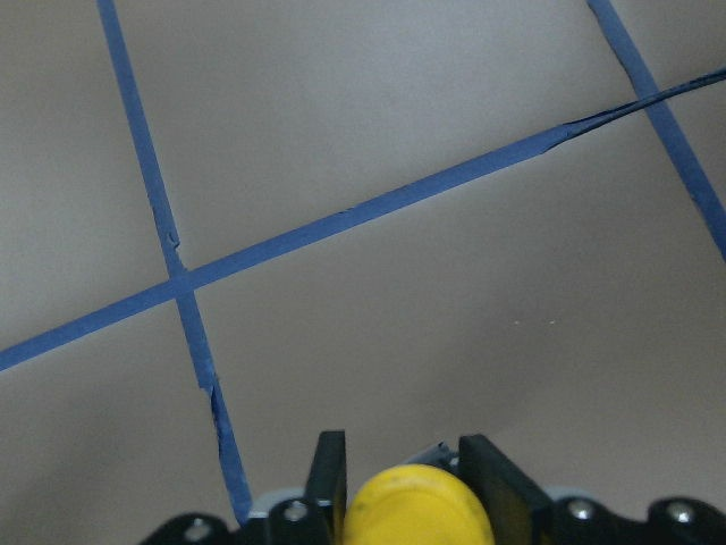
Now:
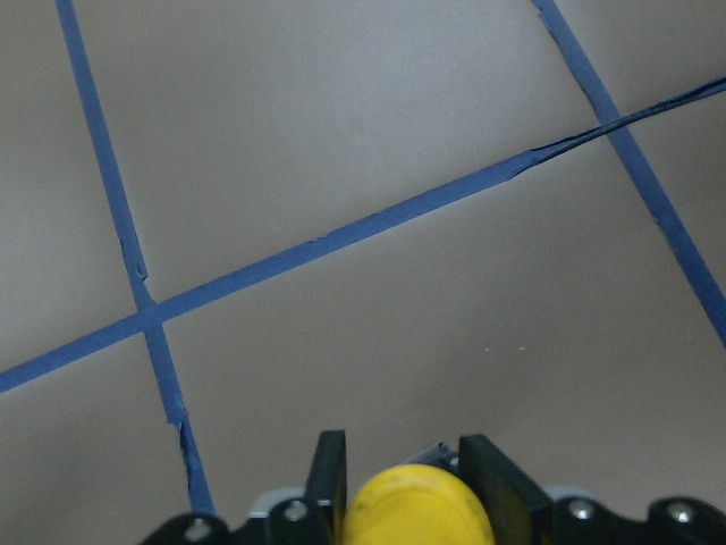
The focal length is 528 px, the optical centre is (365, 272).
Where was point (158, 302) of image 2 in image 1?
[190, 270]
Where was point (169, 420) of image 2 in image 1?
[200, 385]
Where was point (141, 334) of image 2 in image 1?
[173, 300]
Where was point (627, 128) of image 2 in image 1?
[666, 103]
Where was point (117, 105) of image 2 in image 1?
[150, 73]
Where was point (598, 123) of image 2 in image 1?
[635, 97]
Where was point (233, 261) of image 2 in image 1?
[264, 231]
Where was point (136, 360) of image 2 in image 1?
[168, 326]
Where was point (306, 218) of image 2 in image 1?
[337, 189]
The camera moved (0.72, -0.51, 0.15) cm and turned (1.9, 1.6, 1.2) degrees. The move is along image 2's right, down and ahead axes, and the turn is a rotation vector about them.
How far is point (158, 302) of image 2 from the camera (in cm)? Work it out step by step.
Same point in image 1: (190, 270)
Lens distortion: small
Corrected for the turn = (190, 270) rotated by (-1.9, -1.6, -1.2) degrees = (174, 291)
Disparity in x = 174 − 158 = 16 px
Pixels from centre = 174 − 365 = -191 px
Depth = (focal length × move right − pixels from centre × move ahead) ÷ disparity = (528 × 0.72 − (-191) × 0.15) ÷ 16 = (380.16 − (-28.65)) ÷ 16 = 408.81 ÷ 16 = 25.6 cm
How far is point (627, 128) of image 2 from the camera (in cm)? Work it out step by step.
Same point in image 1: (666, 103)
Lens distortion: small
Corrected for the turn = (666, 103) rotated by (-1.9, -1.6, -1.2) degrees = (641, 119)
Disparity in x = 641 − 627 = 14 px
Pixels from centre = 641 − 365 = 276 px
Depth = (focal length × move right − pixels from centre × move ahead) ÷ disparity = (528 × 0.72 − 276 × 0.15) ÷ 14 = (380.16 − 41.4) ÷ 14 = 338.76 ÷ 14 = 24.2 cm
